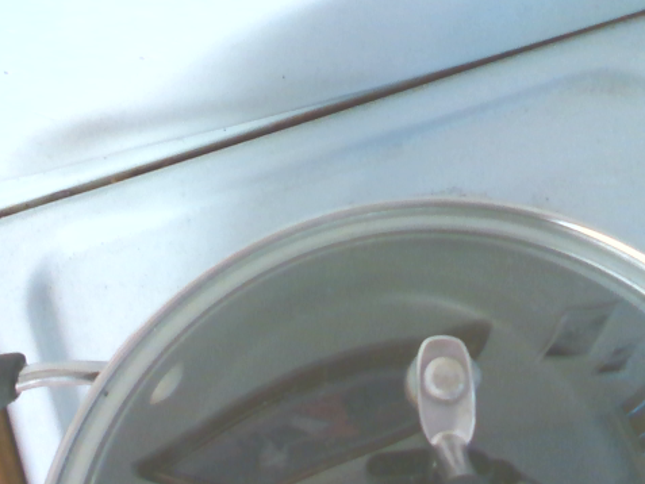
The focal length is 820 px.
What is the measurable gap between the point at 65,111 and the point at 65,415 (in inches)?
3.96

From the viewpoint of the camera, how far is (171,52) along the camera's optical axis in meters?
0.23

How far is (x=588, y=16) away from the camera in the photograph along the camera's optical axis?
28.3 cm

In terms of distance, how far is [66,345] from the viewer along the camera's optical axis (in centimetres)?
27.0

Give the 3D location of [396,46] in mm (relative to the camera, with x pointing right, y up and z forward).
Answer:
(23, 62, 260)

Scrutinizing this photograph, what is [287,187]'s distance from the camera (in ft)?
0.92

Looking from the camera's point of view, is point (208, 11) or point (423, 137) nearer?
point (208, 11)

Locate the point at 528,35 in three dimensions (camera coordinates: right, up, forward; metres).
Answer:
(0.069, 0.070, 0.281)

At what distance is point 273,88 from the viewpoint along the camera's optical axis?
257 millimetres

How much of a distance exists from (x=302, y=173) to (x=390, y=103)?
0.04m

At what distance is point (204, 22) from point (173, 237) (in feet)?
0.27

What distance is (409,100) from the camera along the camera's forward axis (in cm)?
28.5

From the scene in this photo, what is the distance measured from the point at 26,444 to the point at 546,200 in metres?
0.19

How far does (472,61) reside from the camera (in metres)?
0.28

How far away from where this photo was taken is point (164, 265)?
0.28 m

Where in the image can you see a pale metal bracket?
(461, 426)
